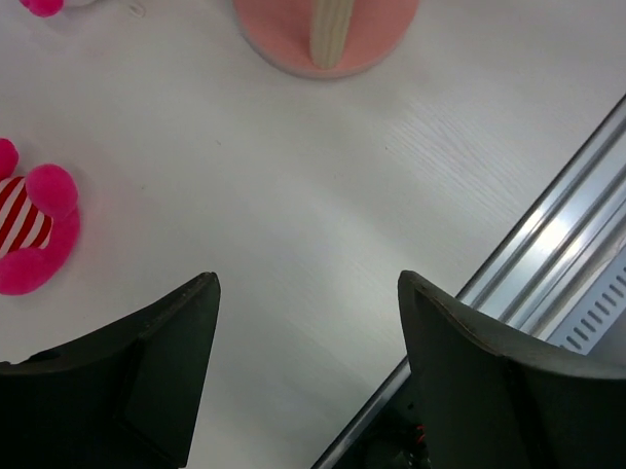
Should someone behind the camera, looking the same way, grab the pink-legged toy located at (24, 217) with their right or left hand if they want to reach across their body?
Right
In the camera image, if the gripper moves a little to the left, is it moving toward or away from the pink-legged toy?
Toward
